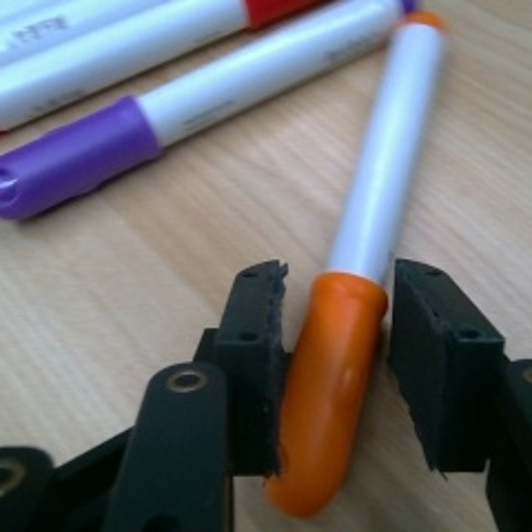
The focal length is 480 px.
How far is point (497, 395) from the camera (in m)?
0.067
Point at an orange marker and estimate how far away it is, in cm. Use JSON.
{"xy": [340, 338], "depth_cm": 8.6}
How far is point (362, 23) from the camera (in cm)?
13.8
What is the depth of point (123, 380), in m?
0.113
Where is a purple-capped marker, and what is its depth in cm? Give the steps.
Location: (58, 167)
Edge pixels: (184, 76), (208, 126)
Size in the image = √((208 − 184)² + (126 − 76)²) = 55 px
Real size ≈ 1.5 cm
Distance = focal length × real size / size in the image = 480 × 1.5 / 55 = 13.1 cm
